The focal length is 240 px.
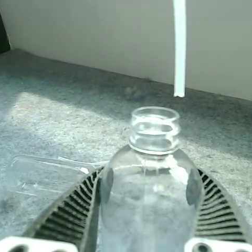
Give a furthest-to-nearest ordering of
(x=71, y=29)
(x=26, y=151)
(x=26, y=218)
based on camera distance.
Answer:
(x=71, y=29)
(x=26, y=151)
(x=26, y=218)

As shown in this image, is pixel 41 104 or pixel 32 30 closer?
pixel 41 104

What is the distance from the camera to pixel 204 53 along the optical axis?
43.0cm

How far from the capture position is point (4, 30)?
0.679 metres

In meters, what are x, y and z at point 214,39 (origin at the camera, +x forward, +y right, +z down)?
(0.409, 0.156, -0.152)

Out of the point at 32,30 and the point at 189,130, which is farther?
the point at 32,30

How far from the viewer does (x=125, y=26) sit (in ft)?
1.606

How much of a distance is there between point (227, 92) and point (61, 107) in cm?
31.1

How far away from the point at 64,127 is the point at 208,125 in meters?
0.227

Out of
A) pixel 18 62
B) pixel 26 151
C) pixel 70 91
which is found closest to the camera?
pixel 26 151

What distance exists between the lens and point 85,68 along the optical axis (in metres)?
0.588

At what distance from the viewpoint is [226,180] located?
0.275 meters

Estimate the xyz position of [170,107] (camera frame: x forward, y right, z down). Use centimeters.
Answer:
(41.9, 7.9, -3.3)

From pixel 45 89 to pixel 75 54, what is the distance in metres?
0.148

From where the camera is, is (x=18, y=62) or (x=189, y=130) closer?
(x=189, y=130)

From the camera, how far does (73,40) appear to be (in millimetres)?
579

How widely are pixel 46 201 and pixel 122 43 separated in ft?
1.207

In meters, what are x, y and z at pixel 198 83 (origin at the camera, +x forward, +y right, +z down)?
(0.465, 0.145, -0.085)

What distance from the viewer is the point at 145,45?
1.593 feet

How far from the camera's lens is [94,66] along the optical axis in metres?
0.588

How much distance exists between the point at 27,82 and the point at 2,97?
0.077 m

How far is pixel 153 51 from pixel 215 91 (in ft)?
0.490

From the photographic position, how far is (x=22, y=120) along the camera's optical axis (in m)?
0.401
